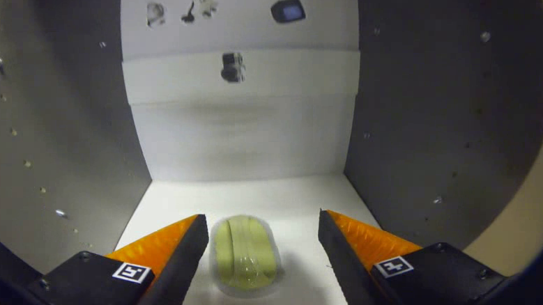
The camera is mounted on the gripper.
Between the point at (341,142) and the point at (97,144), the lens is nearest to the point at (97,144).
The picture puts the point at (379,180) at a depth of 0.296 m.
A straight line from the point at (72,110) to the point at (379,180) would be 0.407 m long.
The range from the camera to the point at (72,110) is 0.184 m.
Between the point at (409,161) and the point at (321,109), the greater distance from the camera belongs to the point at (321,109).
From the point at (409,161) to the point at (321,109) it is 0.165 m.
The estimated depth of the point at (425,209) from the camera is 0.198 m.
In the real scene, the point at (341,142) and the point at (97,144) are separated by 0.374 m, point to point.
